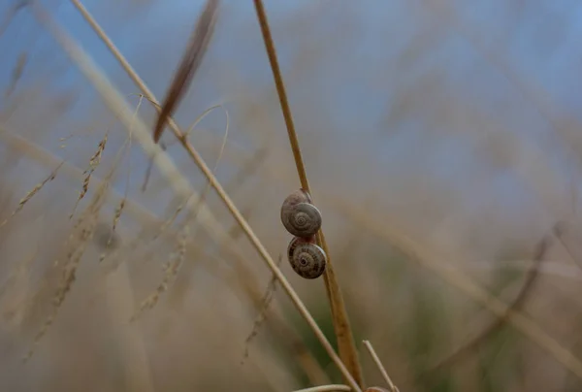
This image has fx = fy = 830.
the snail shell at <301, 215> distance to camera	23.4 cm
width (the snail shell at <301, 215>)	1.3 cm
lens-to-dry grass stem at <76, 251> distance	27.4 cm
